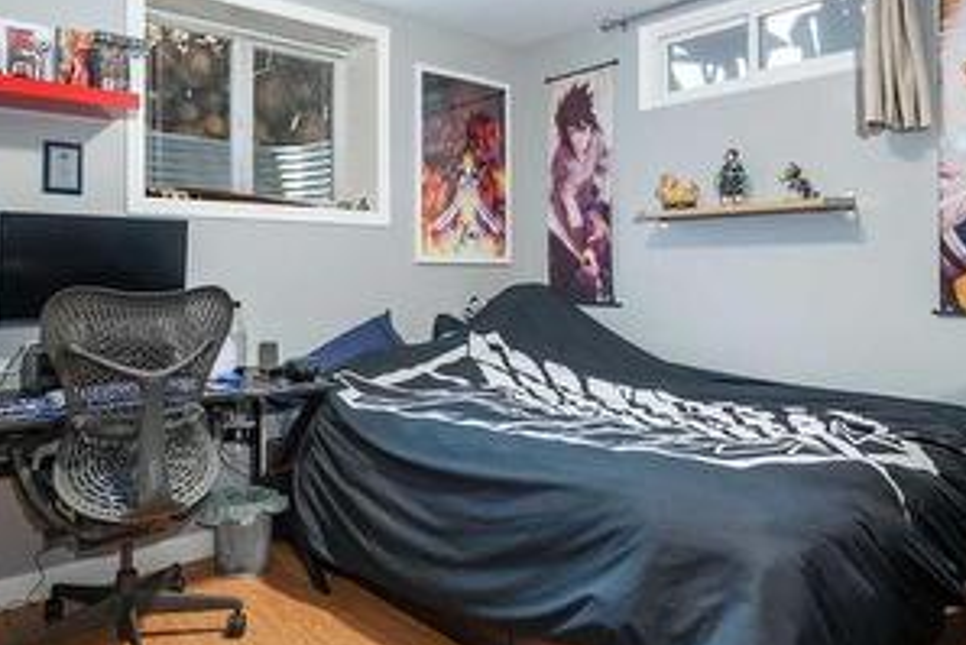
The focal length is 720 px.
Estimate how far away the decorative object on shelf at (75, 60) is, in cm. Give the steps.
Edge pixels: (73, 28), (72, 84)
Actual size ≈ 20.7 cm
Size in the image = √((73 − 72)² + (84 − 28)²) = 56 px
Depth = focal length × actual size / size in the image = 720 × 20.7 / 56 = 266.1 cm
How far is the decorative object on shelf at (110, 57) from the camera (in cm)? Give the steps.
Edge pixels: (110, 32), (110, 89)
Actual size ≈ 21.4 cm
Size in the image = 89 − 32 = 57 px
Depth = focal length × actual size / size in the image = 720 × 21.4 / 57 = 270.3 cm
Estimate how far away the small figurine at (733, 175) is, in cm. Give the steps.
Edge pixels: (731, 147), (731, 203)
Actual size ≈ 25.0 cm
Size in the image = 203 − 147 = 56 px
Depth = focal length × actual size / size in the image = 720 × 25.0 / 56 = 321.4 cm
